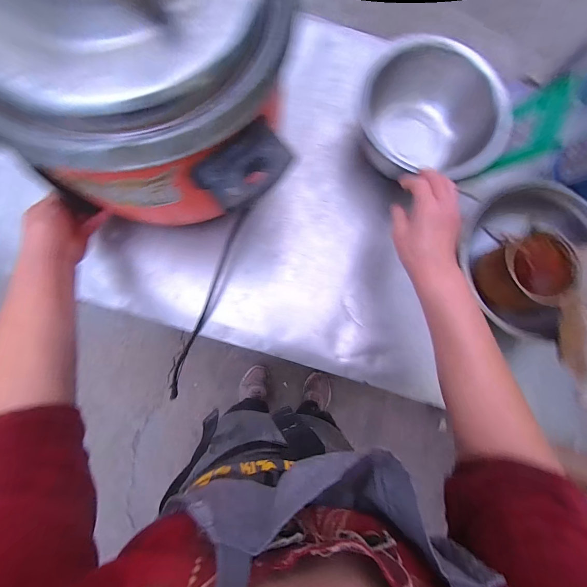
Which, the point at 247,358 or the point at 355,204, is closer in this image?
the point at 355,204

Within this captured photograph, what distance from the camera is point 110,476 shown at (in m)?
1.137

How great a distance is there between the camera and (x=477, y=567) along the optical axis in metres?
0.211

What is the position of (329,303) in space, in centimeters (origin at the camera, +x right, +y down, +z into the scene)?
(5.7, 1.5, 48.9)

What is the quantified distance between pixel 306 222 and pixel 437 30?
1780 millimetres

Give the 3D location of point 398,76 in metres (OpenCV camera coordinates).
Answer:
(0.161, -0.332, 0.477)

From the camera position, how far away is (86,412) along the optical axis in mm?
1138

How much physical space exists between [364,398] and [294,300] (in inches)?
36.19

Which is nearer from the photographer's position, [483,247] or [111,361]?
[483,247]

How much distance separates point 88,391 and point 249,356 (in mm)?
602

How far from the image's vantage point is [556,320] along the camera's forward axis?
17.07 inches

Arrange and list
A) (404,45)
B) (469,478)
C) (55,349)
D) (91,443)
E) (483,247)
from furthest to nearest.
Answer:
(91,443)
(483,247)
(404,45)
(55,349)
(469,478)

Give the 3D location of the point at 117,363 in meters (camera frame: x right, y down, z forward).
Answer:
(-0.675, 0.271, 1.196)

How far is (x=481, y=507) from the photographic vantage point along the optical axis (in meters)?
0.256

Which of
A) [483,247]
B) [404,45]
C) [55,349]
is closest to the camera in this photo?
[55,349]

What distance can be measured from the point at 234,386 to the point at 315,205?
36.21 inches

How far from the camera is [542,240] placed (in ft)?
1.496

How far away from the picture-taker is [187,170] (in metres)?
0.305

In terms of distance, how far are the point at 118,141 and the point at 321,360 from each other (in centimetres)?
37.3

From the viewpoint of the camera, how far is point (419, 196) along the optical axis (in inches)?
14.33

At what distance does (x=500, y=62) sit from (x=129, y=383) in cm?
237.4

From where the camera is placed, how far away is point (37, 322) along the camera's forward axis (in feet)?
1.055

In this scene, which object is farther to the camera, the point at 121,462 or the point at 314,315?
the point at 121,462
